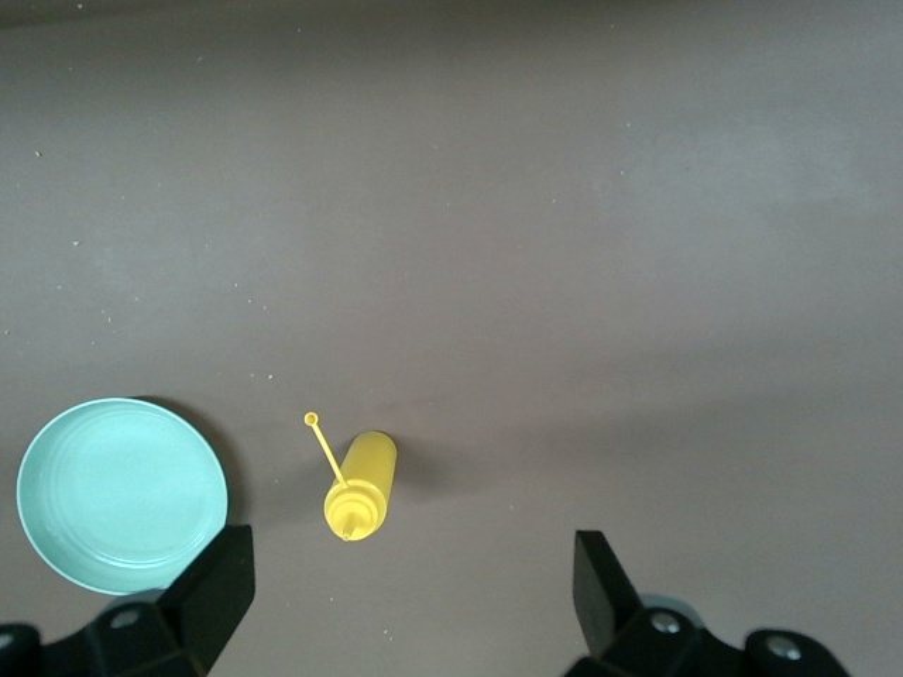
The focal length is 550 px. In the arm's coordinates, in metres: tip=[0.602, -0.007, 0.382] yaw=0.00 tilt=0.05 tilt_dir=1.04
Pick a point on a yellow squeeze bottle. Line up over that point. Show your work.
Yellow squeeze bottle: pixel (356, 507)
Spot straight below the gripper: (431, 371)
Gap right in the picture ≈ -0.056 m
Gap up in the picture ≈ -0.082 m
Picture right, in the arm's axes = (cos(yaw), sin(yaw)) = (cos(0.00), sin(0.00)) = (1.000, 0.000)
Picture up, in the arm's axes = (-sin(yaw), cos(yaw)) = (0.000, 1.000)
Move = gap right · picture right + gap up · picture up = -0.056 · (1.000, 0.000) + (-0.082) · (0.000, 1.000) = (-0.056, -0.082) m
Goal = tip + move = (0.602, -0.007) + (-0.056, -0.082) = (0.546, -0.089) m
Distance to move = √((-0.056)² + (-0.082)²) = 0.099 m
Lined up before moving (within 0.02 m)? 0.099 ≥ 0.02, so no
